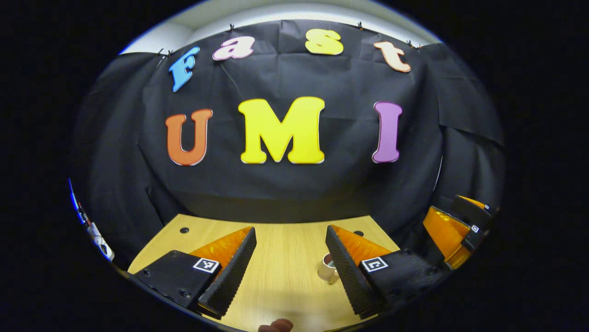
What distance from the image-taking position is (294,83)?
0.30 metres

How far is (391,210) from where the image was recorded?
16.03 inches

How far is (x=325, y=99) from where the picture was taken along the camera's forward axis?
0.31 meters

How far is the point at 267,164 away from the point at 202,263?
309 mm

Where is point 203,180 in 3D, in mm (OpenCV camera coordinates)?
(-255, 35, 363)

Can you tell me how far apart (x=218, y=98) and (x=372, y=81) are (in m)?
0.41

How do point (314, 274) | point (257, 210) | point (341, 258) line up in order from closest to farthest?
1. point (341, 258)
2. point (314, 274)
3. point (257, 210)

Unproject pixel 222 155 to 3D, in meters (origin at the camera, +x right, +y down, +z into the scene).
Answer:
(-0.183, -0.040, 0.346)

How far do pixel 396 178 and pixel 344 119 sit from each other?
26.0 centimetres

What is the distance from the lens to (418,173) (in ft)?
1.18

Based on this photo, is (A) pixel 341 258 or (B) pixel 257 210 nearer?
(A) pixel 341 258

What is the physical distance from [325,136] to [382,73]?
290 millimetres

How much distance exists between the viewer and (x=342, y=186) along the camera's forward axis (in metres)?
0.37

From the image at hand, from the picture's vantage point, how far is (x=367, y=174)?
0.37m

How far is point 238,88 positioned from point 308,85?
0.17 meters

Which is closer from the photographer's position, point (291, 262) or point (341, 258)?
point (341, 258)

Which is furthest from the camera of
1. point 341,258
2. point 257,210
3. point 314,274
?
point 257,210

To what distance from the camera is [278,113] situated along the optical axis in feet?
1.06

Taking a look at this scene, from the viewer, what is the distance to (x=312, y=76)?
29.2 cm

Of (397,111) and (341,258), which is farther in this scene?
(397,111)

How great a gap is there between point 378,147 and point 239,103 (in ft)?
1.23

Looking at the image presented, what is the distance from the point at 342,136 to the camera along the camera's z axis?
33.5 centimetres

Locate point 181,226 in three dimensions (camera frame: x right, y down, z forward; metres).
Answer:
(-0.414, 0.238, 0.387)
